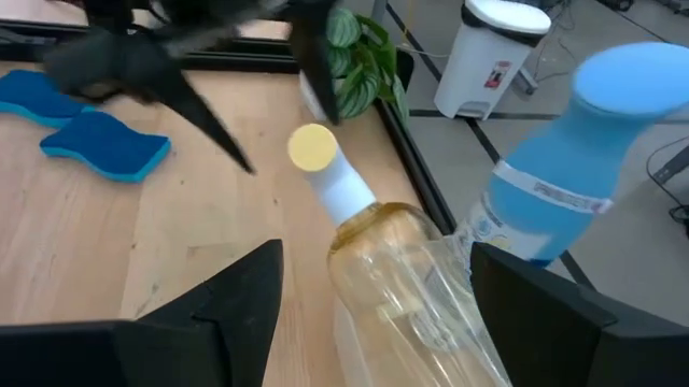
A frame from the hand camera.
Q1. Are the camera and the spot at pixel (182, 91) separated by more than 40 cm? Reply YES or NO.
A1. NO

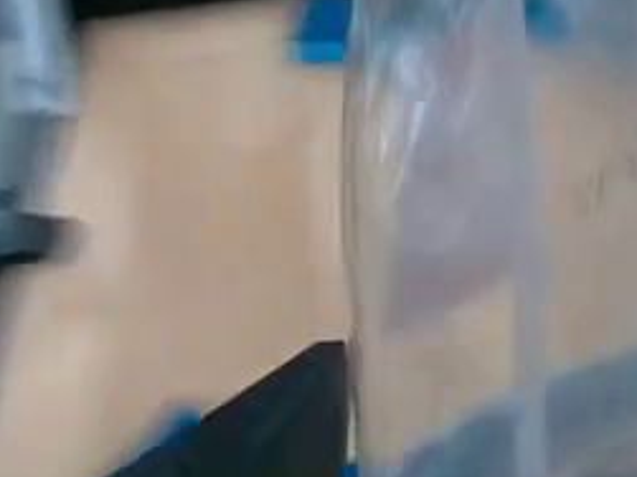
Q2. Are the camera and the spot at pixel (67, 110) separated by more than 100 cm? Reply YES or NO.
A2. NO

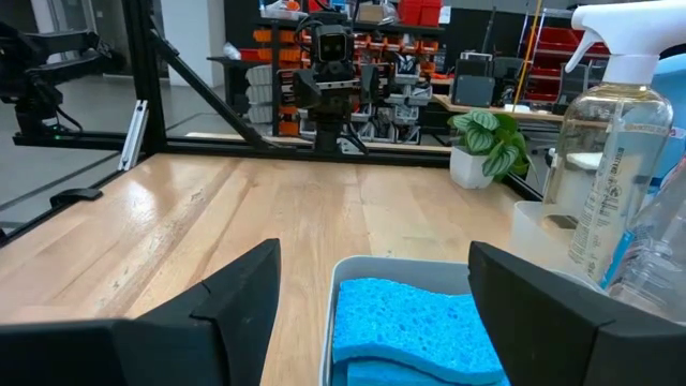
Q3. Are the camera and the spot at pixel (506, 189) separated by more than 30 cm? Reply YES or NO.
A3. YES

